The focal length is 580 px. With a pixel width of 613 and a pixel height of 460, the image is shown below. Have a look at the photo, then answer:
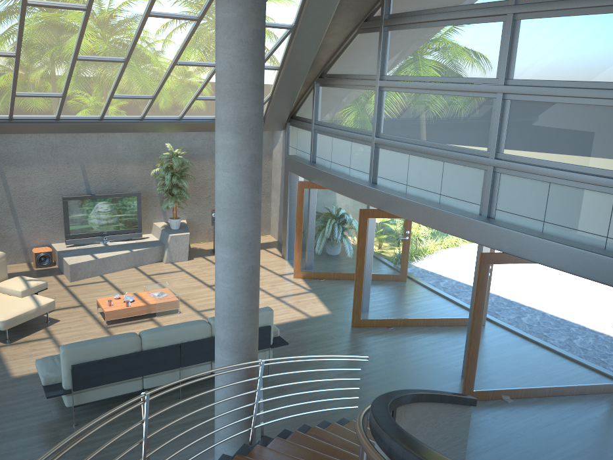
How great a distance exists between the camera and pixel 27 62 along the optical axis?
849 centimetres

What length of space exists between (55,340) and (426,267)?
580 cm

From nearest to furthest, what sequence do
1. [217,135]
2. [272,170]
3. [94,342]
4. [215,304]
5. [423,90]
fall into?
1. [217,135]
2. [215,304]
3. [94,342]
4. [423,90]
5. [272,170]

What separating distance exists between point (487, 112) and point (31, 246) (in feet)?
30.5

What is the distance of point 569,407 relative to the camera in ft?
24.3

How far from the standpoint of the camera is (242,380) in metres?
4.71

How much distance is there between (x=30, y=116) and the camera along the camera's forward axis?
1019 cm

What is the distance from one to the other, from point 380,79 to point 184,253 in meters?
5.74

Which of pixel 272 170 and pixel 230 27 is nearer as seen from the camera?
pixel 230 27

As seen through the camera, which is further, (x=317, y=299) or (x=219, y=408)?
(x=317, y=299)

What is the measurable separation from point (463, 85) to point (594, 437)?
4.55 meters

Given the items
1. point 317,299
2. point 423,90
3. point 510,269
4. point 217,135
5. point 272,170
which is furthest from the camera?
point 272,170

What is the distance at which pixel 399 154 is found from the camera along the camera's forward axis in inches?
351

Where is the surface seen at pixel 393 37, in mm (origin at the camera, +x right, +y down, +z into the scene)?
(1317, -2897, 8843)

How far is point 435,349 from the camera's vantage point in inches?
348

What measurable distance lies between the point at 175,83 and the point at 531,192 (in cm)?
627

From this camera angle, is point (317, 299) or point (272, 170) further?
point (272, 170)

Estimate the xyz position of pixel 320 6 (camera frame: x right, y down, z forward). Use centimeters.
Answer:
(21, -328, 860)

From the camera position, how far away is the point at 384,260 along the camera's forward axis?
9.28 metres

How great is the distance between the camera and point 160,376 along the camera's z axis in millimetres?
7024

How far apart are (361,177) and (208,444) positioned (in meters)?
5.28

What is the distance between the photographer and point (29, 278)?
9.39 m

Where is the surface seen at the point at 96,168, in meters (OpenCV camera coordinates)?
(-4.40, -1.29, 12.21)
